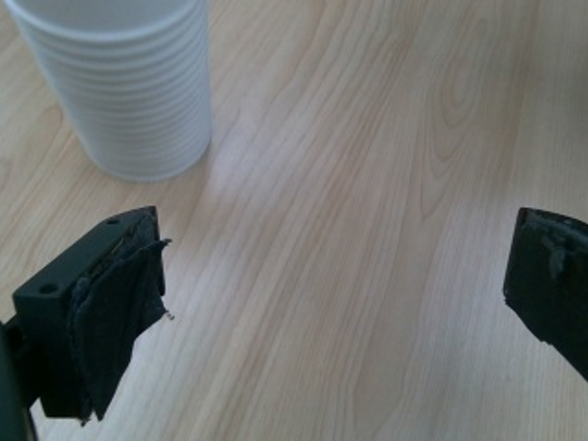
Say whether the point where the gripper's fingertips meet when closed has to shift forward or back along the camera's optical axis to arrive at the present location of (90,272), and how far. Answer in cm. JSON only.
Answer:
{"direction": "back", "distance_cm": 4.7}

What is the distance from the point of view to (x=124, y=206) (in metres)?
0.210

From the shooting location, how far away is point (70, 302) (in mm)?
62

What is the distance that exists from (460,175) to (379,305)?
10.5 cm

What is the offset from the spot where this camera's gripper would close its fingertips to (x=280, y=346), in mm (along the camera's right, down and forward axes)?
(-16, 53, 79)

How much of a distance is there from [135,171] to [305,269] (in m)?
0.103

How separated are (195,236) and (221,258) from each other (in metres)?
0.018

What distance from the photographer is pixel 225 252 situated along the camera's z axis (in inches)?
8.18

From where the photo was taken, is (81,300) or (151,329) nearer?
(81,300)

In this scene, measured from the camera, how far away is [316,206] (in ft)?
0.746

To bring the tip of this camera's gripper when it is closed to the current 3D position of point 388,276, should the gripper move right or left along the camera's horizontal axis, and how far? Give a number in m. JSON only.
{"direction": "right", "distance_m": 0.042}

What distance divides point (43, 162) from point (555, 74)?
0.362 meters

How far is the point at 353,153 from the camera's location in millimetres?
247

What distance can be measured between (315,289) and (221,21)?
0.198m

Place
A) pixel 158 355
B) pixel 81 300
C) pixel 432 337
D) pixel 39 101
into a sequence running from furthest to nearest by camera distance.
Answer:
1. pixel 39 101
2. pixel 432 337
3. pixel 158 355
4. pixel 81 300

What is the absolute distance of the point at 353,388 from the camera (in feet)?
0.620

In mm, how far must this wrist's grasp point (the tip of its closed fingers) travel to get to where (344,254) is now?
106

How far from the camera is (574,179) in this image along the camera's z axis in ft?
0.872

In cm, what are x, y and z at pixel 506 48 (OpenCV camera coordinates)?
(16.8, -13.6, 31.2)

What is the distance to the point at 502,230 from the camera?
240 mm

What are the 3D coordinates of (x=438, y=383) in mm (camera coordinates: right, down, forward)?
(71, 80, 196)

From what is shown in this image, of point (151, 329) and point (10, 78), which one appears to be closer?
point (151, 329)

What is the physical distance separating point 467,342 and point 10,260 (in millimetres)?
232

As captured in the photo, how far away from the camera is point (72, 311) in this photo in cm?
6.2

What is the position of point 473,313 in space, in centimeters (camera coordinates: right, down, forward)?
(9.7, 5.0, 21.4)

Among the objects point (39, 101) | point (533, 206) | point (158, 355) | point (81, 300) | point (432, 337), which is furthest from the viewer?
point (533, 206)

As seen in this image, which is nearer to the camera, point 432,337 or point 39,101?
point 432,337
